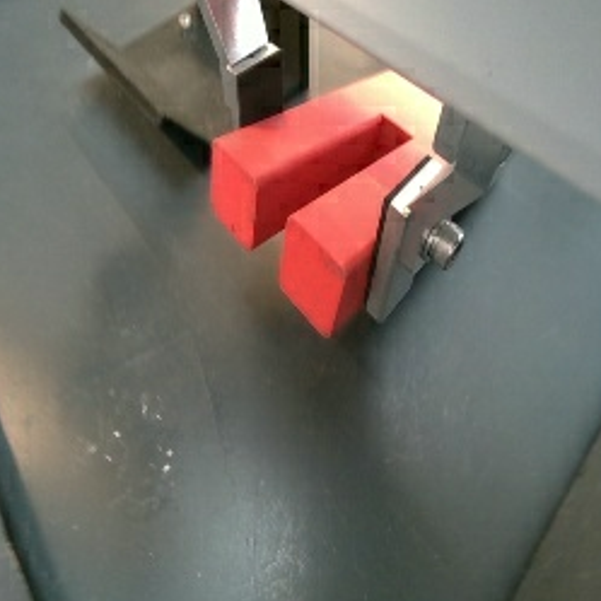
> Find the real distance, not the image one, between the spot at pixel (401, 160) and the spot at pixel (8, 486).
18.4cm.
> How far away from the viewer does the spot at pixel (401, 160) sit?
15.2cm.
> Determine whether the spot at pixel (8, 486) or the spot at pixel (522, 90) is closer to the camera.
The spot at pixel (522, 90).
